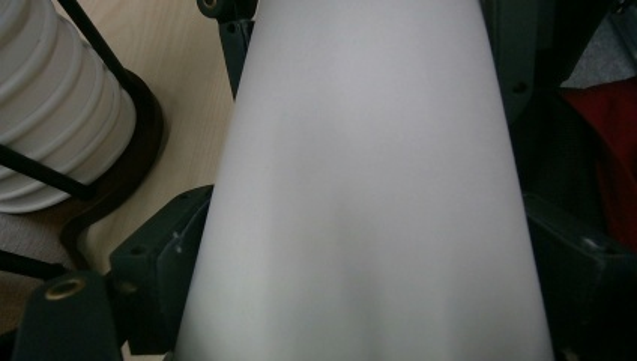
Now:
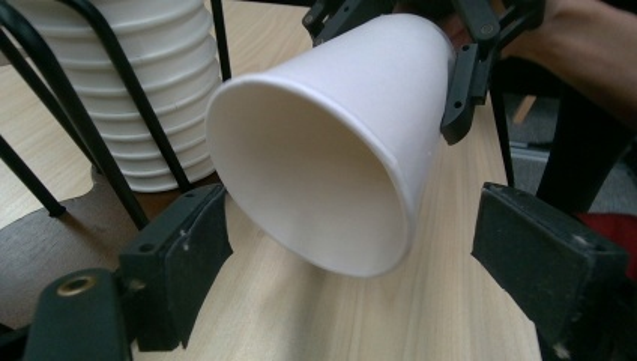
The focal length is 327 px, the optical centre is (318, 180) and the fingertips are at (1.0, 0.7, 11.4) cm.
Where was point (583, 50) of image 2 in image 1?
out of view
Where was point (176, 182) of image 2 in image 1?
[63, 192]
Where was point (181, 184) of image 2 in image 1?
[71, 192]
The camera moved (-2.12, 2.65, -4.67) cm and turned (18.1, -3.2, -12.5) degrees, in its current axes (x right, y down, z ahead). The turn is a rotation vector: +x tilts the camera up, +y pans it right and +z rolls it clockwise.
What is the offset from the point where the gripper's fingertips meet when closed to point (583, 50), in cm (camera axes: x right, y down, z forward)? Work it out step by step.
Same point in image 1: out of view, so can't triangulate
Estimated depth ≈ 20.7 cm
Right of the camera ≈ 16.9 cm
Down from the camera ≈ -8.4 cm
From the fingertips = (right, down, depth) − fingertips = (16.9, -8.4, 20.7) − (1.0, 0.7, 11.4) = (15.9, -9.1, 9.3) cm
Would the fingertips close on that exact spot? no
